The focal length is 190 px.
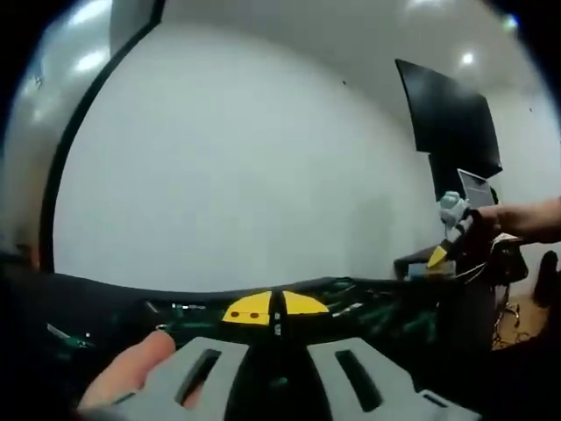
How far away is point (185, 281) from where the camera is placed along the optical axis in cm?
52.4

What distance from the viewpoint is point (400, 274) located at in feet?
3.794

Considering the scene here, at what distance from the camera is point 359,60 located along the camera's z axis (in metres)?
1.263

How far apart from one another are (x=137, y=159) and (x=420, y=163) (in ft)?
9.395

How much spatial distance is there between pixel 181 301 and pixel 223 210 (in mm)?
385

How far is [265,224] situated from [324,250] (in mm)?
328

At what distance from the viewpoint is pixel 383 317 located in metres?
0.218

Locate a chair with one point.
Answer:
[508, 289]

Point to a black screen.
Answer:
(447, 114)

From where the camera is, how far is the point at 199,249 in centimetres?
57.3

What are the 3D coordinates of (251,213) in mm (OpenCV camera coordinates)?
(-124, 13, 699)

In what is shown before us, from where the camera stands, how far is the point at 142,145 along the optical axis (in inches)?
19.98

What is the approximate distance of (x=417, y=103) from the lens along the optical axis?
419 mm

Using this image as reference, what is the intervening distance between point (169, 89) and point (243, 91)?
370mm

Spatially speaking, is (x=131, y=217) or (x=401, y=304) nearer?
(x=401, y=304)

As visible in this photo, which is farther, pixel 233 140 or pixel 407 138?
pixel 407 138

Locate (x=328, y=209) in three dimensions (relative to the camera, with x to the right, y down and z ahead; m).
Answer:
(0.222, -0.004, 0.913)

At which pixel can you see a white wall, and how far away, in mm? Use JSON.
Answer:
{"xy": [245, 158], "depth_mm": 731}

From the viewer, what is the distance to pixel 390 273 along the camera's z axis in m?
1.127
